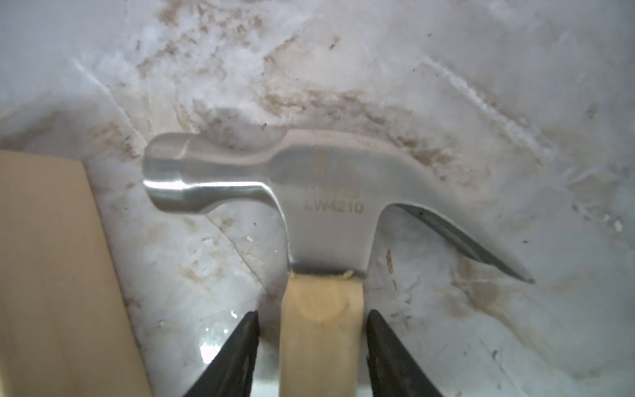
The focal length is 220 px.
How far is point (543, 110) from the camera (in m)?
0.097
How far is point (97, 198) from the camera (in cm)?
10.0
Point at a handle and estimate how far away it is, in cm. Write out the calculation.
Pixel: (322, 302)
Opposite edges: (280, 334), (360, 338)
Size in the image = sqrt((360 - 280)^2 + (338 - 334)^2) = 80 px
Real size ≈ 2.7 cm
Distance = focal length * real size / size in the image = 220 * 2.7 / 80 = 7.4 cm
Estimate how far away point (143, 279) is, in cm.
9.9
